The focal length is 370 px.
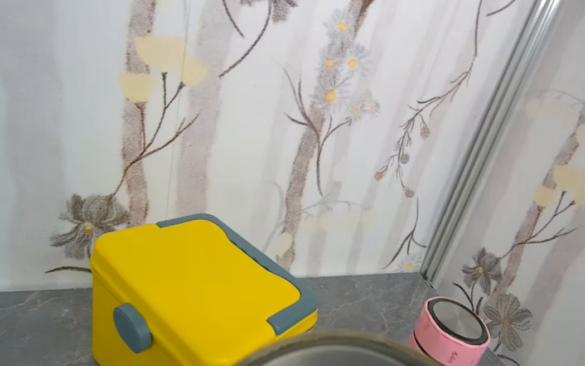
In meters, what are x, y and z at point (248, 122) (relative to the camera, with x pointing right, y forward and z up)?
(-0.061, 0.587, 0.083)

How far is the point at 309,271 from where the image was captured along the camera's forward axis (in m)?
0.73

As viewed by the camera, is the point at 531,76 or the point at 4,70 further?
the point at 531,76

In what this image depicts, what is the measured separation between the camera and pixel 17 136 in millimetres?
493

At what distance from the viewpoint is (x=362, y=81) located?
62.6cm

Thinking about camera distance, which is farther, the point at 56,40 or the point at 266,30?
the point at 266,30

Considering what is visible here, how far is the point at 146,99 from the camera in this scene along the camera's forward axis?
0.53m

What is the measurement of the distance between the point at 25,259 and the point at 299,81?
0.44 meters

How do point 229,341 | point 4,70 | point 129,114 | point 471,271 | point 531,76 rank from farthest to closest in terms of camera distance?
1. point 471,271
2. point 531,76
3. point 129,114
4. point 4,70
5. point 229,341

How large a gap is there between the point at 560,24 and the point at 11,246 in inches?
36.37

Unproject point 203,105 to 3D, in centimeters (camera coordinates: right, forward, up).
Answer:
(-11.9, 55.6, 10.0)

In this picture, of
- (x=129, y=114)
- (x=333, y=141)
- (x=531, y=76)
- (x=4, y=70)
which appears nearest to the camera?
(x=4, y=70)

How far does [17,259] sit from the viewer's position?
0.53m

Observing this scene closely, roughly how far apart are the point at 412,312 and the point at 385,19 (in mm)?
485

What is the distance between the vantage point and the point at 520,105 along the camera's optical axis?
0.70m

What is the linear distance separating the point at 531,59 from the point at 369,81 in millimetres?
336

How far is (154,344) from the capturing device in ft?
1.12

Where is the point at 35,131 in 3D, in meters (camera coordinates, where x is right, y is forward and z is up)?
(-0.302, 0.497, 0.054)

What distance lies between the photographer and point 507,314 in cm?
68.4

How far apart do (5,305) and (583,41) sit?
3.063 ft

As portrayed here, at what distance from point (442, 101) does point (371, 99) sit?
159mm

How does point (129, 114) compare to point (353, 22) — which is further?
point (353, 22)

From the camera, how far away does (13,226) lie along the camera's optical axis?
1.703ft
